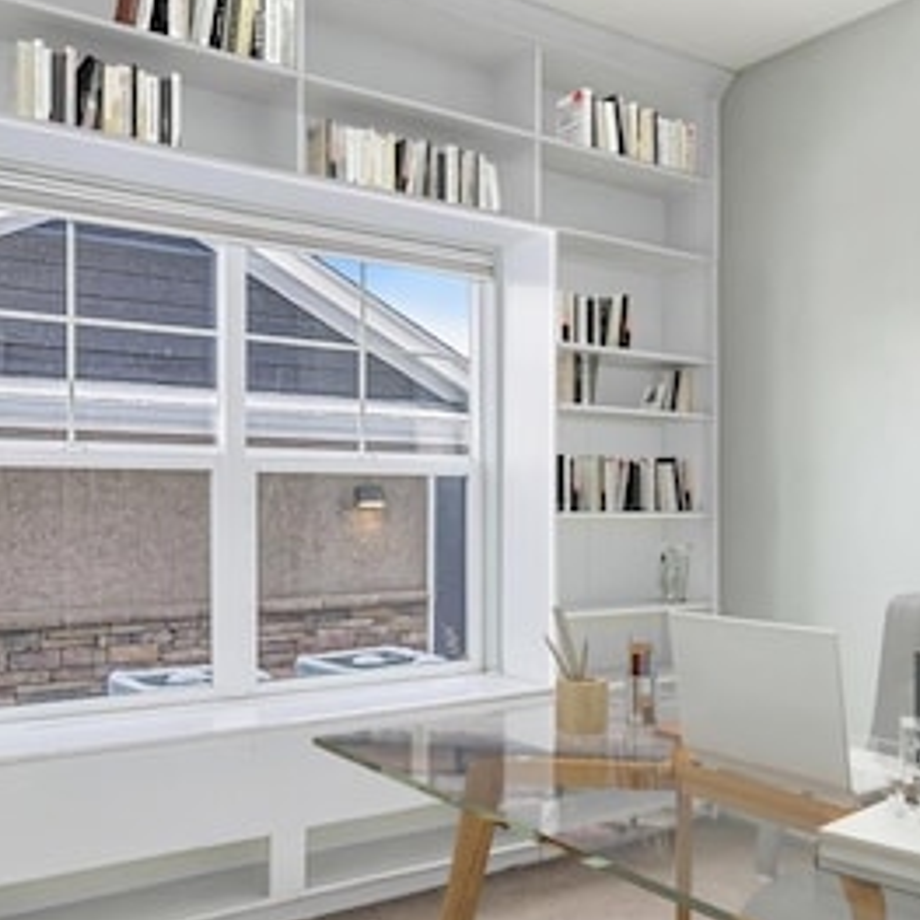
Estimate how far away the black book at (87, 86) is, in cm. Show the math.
Opposite edges: (89, 53), (87, 128)
Real span ≈ 19.5 cm
Span in pixels = √((89 − 87)² + (128 − 53)²) = 75 px
Focal length ≈ 1110 px
Depth = focal length × real span / span in pixels = 1110 × 19.5 / 75 = 288.6 cm
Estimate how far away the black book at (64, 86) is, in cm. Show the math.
Opposite edges: (64, 45), (63, 125)
Real span ≈ 20.3 cm
Span in pixels = √((64 − 63)² + (125 − 45)²) = 80 px
Depth = focal length × real span / span in pixels = 1110 × 20.3 / 80 = 281.7 cm
